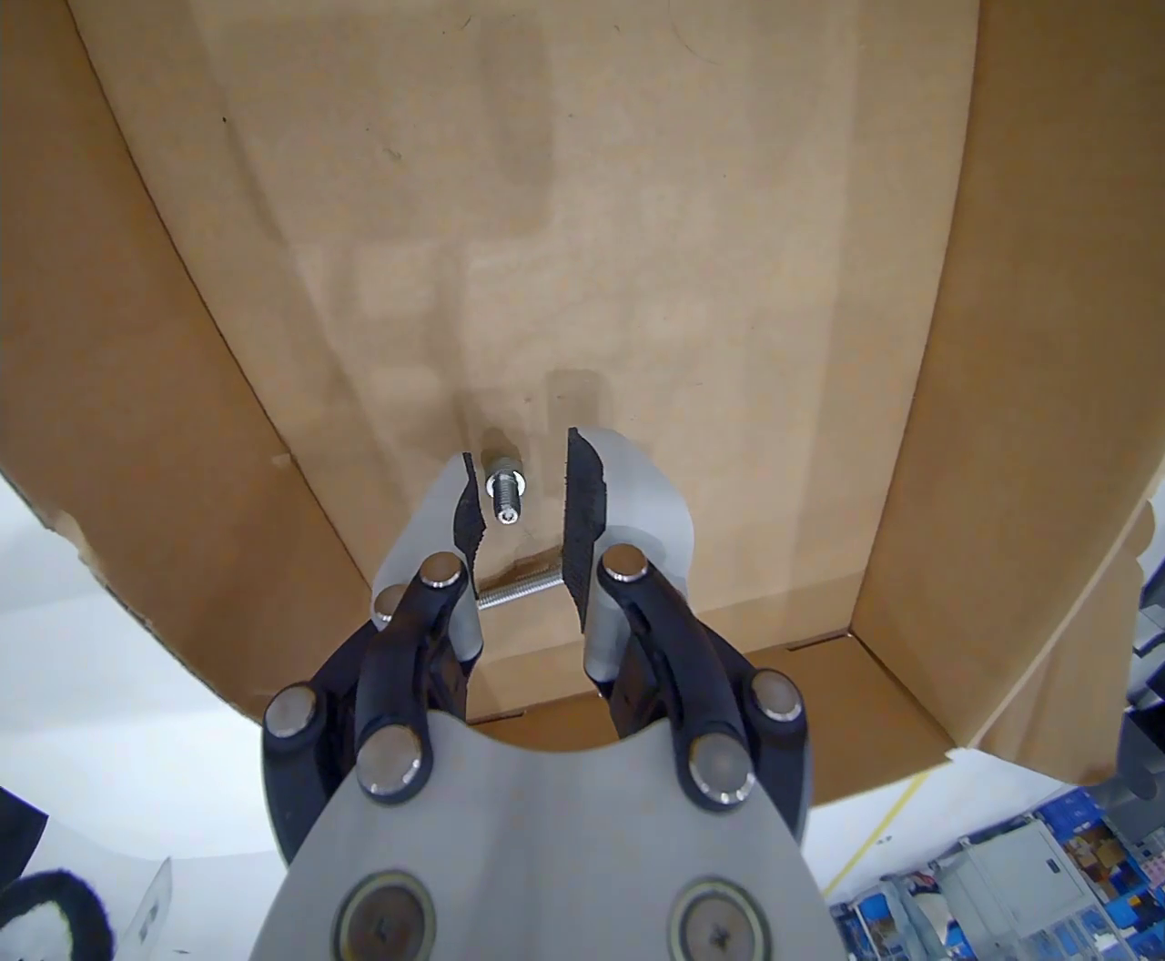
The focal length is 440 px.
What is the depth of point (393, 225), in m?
0.101
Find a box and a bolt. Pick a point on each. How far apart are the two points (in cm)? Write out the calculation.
Box: pixel (851, 261), depth: about 11.9 cm
Bolt: pixel (503, 475), depth: about 13.0 cm
Difference across the image: about 11.6 cm
Depth difference = 13.0 - 11.9 = 1.1 cm
Straight-line distance = sqrt(difference across the image^2 + depth difference^2) = sqrt(11.6^2 + 1.1^2) = 11.7 cm
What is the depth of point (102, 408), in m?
0.074
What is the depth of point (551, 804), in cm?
5.4
